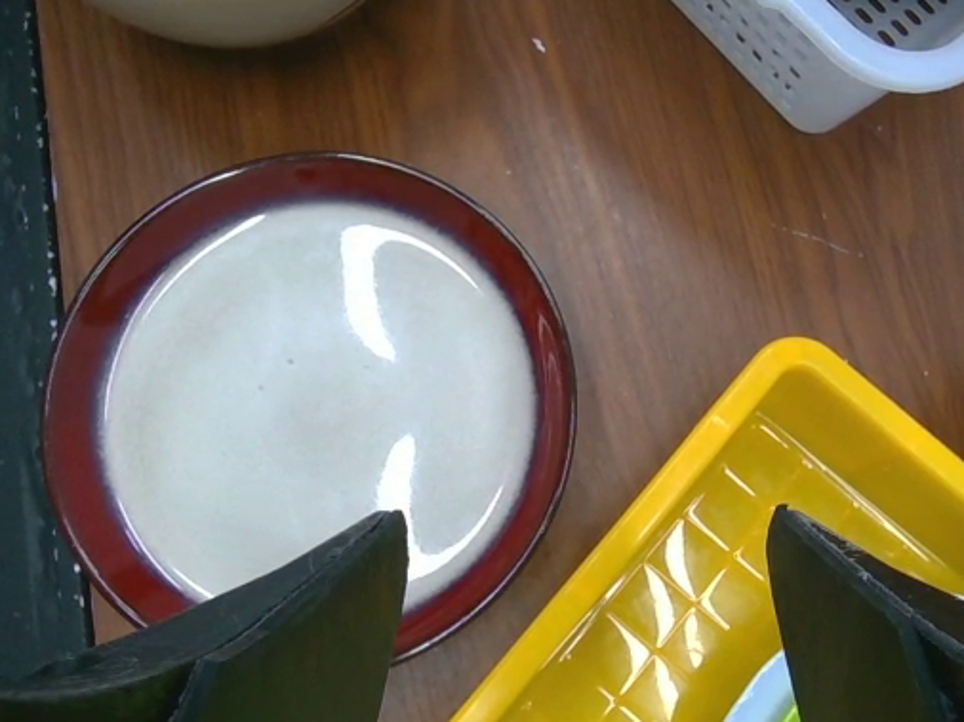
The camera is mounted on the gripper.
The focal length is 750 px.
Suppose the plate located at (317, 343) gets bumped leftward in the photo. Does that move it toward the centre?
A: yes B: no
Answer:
B
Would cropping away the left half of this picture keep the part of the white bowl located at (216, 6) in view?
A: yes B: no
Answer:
B
